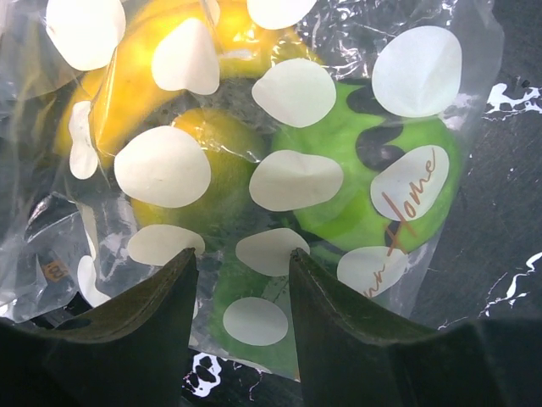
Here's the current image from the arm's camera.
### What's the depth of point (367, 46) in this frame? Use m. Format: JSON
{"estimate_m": 0.123}

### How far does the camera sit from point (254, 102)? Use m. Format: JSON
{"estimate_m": 0.124}

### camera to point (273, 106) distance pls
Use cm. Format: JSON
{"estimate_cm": 12.4}

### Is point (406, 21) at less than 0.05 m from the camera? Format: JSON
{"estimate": false}

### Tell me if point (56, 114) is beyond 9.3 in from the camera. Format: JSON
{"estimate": false}

